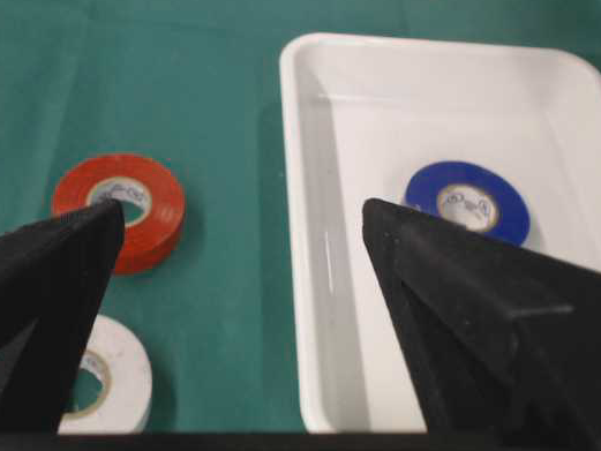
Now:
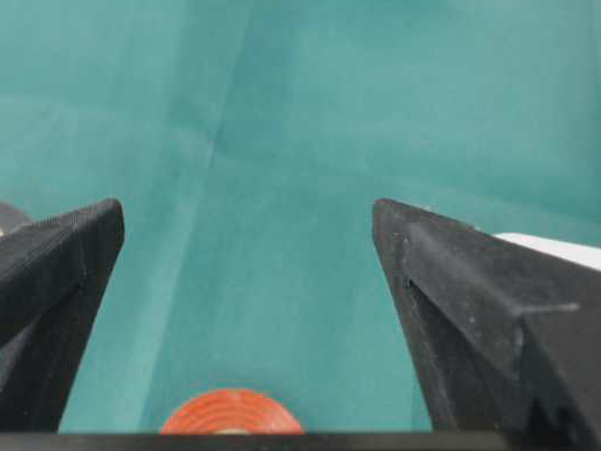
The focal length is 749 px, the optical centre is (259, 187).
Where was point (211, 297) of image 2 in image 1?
[95, 110]
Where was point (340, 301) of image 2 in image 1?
[198, 106]
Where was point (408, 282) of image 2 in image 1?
on the gripper
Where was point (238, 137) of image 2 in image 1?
[108, 10]
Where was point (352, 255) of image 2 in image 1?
[205, 77]
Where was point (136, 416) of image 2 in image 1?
[42, 187]
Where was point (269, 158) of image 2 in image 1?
[134, 22]
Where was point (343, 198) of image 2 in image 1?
[195, 43]
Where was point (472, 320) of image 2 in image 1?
on the gripper
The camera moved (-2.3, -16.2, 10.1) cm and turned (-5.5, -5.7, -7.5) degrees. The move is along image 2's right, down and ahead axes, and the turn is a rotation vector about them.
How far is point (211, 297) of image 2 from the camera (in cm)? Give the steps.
Same point in image 1: (95, 110)
Lens distortion: small
Corrected for the turn = (95, 110) rotated by (5.5, 5.7, 7.5) degrees = (186, 22)
Parallax in y = 22 - 297 = -275 px
Pixels from centre = 22 - 187 = -165 px
Depth = (focal length · move down - pixels from centre · move ahead) / parallax = (749 · (-16.2) - (-165) · 10.1) / (-275) = (-12133.8 - (-1666.5)) / (-275) = -10467.3 / (-275) = 38.1 cm
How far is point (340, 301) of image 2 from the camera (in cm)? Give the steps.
Same point in image 1: (198, 106)
Lens distortion: small
Corrected for the turn = (198, 106) rotated by (5.5, 5.7, 7.5) degrees = (288, 30)
Parallax in y = 30 - 301 = -271 px
Pixels from centre = 30 - 187 = -157 px
Depth = (focal length · move down - pixels from centre · move ahead) / parallax = (749 · (-16.2) - (-157) · 10.1) / (-271) = (-12133.8 - (-1585.7)) / (-271) = -10548.1 / (-271) = 38.9 cm
